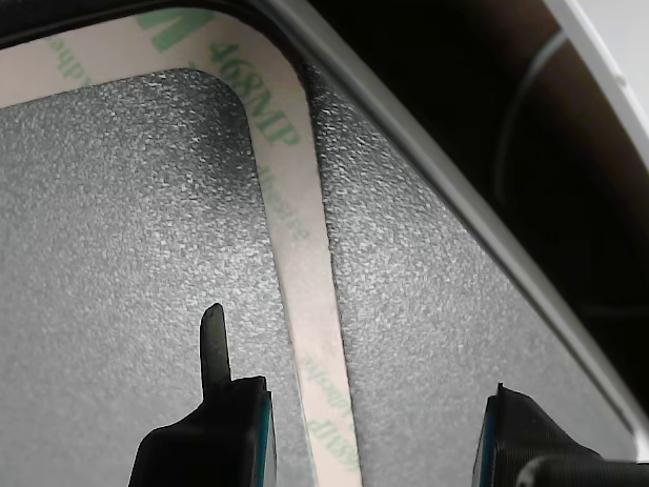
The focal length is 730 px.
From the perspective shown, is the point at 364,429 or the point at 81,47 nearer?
the point at 81,47

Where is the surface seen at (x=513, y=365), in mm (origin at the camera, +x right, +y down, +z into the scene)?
(48, 31, 176)

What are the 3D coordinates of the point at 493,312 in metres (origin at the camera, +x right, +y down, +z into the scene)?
(0.040, 0.016, 0.167)

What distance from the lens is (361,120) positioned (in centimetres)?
13.9

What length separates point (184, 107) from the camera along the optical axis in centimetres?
13.4

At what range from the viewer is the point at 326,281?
0.471 feet

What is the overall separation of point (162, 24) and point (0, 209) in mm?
59

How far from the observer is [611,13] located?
0.168 metres

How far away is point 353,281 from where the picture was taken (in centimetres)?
15.9

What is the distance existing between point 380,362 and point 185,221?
5.8cm

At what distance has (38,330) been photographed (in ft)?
0.527

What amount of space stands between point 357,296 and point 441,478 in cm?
7.1

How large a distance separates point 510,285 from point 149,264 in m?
0.081

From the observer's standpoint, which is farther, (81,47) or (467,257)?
(467,257)

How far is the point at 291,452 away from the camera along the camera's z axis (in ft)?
0.609

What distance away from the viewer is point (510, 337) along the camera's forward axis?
17.1cm

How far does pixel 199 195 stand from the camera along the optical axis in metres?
0.145

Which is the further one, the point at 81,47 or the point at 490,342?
the point at 490,342

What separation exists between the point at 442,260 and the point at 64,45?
0.092m

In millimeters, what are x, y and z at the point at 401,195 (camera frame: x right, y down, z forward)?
(16, -10, 149)
